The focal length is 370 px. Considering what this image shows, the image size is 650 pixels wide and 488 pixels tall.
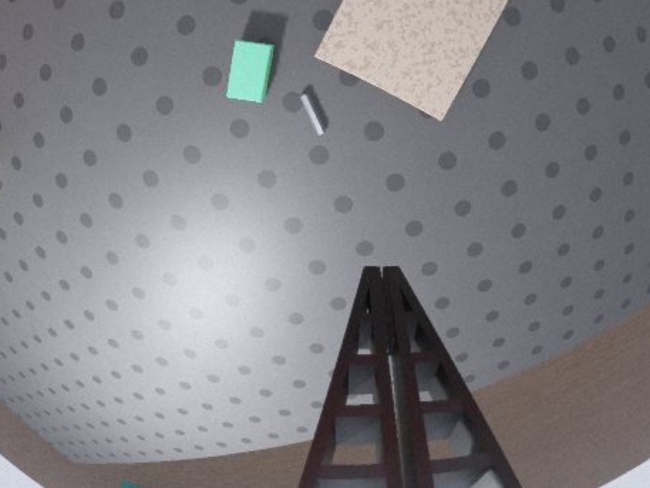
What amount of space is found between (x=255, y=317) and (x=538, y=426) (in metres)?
2.084

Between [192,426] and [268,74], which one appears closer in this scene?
[268,74]

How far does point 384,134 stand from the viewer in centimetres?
32.1

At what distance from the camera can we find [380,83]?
0.279 meters

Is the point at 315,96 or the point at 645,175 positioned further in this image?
the point at 645,175

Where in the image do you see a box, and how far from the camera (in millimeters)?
[420,10], 248 millimeters

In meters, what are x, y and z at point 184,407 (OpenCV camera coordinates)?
(-0.224, 0.260, 0.527)

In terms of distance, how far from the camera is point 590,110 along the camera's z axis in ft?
0.976

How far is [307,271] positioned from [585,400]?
214.5 cm

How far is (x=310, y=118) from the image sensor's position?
30.9 cm

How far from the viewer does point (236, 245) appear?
1.242ft

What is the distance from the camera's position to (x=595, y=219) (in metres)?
0.360

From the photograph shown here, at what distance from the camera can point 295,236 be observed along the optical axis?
0.373 meters

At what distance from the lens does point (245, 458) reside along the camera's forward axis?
71.77 inches

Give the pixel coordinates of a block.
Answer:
(249, 70)

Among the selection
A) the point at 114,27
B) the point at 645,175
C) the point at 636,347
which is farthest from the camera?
the point at 636,347

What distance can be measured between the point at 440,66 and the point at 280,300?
0.290 metres

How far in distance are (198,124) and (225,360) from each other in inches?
11.88

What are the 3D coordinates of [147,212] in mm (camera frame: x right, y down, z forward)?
(-187, -31, 361)
